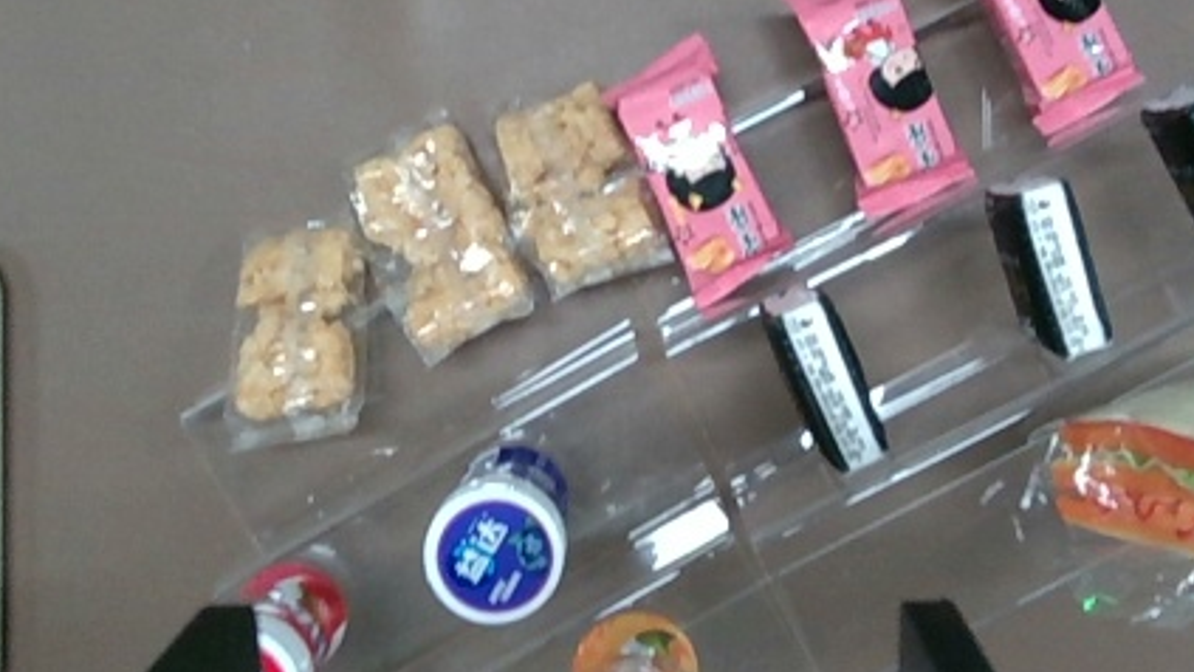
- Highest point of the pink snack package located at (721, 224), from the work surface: 6 centimetres
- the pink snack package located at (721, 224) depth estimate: 53 centimetres
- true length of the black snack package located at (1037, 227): 7 centimetres
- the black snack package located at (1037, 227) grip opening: 3 centimetres
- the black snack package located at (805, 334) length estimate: 8 centimetres
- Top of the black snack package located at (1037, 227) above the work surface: 14 centimetres
